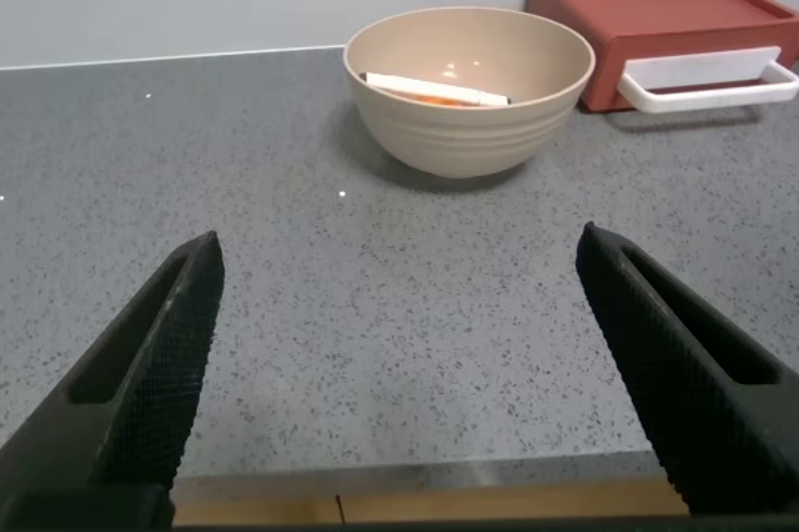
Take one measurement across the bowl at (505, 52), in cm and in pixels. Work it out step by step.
True size: about 16.4 cm
Edge pixels: (352, 92), (580, 92)
Size in pixels = 580 - 352 = 228 px
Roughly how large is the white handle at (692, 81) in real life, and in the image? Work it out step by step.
True size: about 15.4 cm
Edge pixels: (619, 88), (793, 73)
Size in pixels = sqrt((793 - 619)^2 + (88 - 73)^2) = 175 px
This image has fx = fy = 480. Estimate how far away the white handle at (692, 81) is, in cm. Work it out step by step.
Depth = focal length * true size / size in pixels = 480 * 15.4 / 175 = 42.2 cm
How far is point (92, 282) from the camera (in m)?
0.35
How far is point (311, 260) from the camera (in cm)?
35.8
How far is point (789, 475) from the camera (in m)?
0.06
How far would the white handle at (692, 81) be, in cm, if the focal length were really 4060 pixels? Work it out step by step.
Depth = focal length * true size / size in pixels = 4060 * 15.4 / 175 = 357.3 cm
